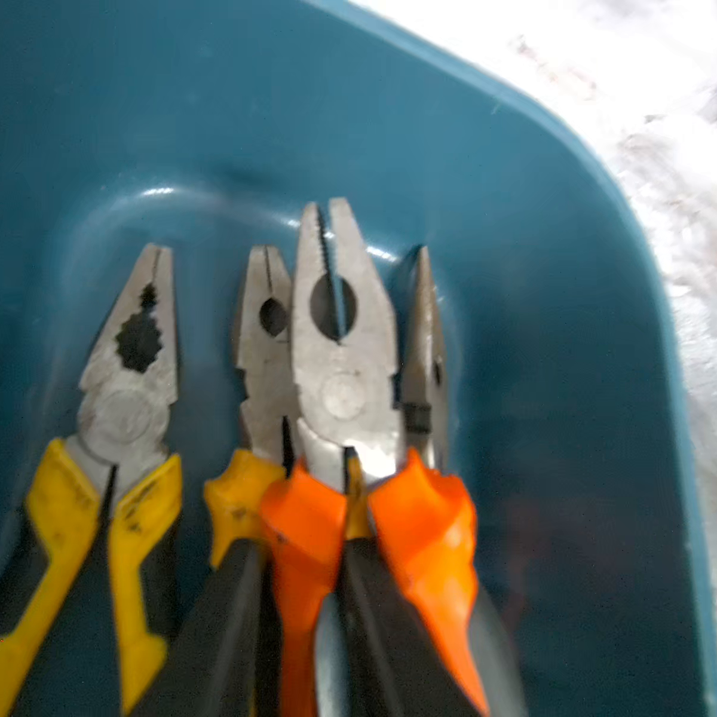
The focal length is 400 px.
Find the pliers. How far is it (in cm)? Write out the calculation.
Location: (116, 461)
Endpoints: (35, 473), (176, 525)
Span in pixels = sqrt((176 - 35)^2 + (525 - 473)^2) = 150 px
Actual span ≈ 3.3 cm
Depth = focal length * actual span / span in pixels = 400 * 3.3 / 150 = 8.8 cm
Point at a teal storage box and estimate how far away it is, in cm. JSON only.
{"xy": [20, 138], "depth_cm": 8.2}
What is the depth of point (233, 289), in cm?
12.6
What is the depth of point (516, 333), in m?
0.127
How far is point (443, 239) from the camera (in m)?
0.141
